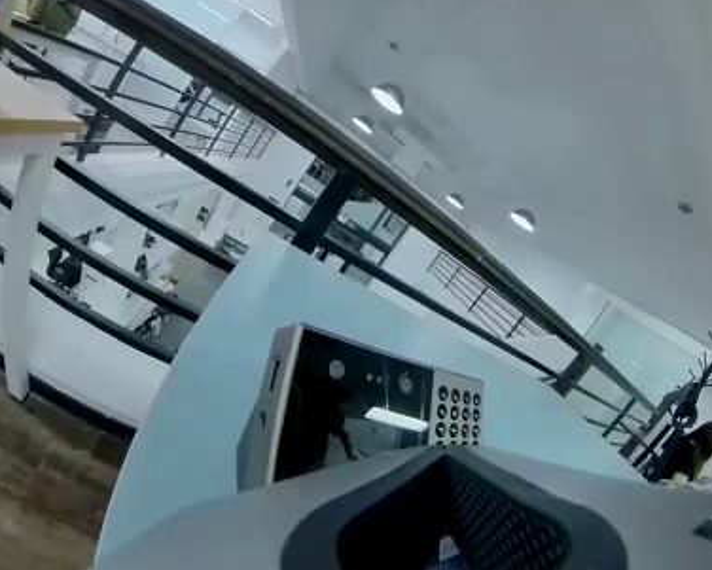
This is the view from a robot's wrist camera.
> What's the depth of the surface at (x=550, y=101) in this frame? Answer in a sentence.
By my estimate, the surface at (x=550, y=101) is 256 centimetres from the camera.
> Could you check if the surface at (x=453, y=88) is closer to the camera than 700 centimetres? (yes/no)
Yes
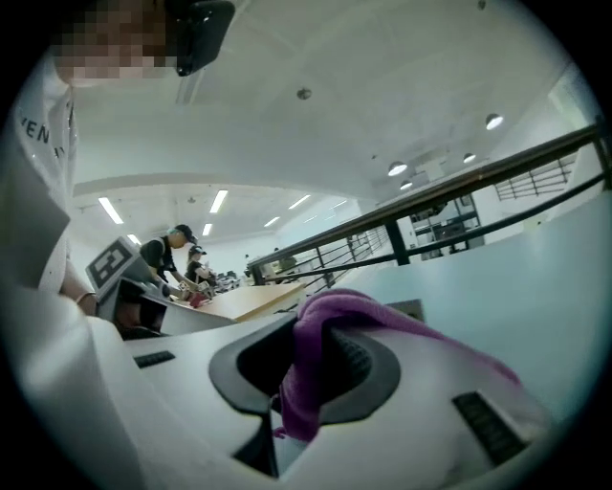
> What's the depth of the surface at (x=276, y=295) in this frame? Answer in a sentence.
By my estimate, the surface at (x=276, y=295) is 78 centimetres from the camera.
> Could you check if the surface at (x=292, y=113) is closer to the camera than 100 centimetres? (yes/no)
No
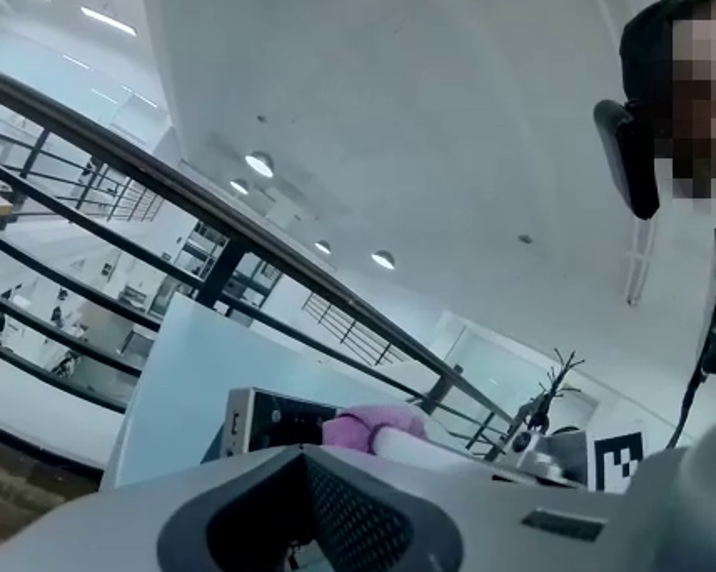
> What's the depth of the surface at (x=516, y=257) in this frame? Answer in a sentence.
By my estimate, the surface at (x=516, y=257) is 379 centimetres from the camera.
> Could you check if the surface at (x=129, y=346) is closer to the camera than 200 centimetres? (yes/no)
No
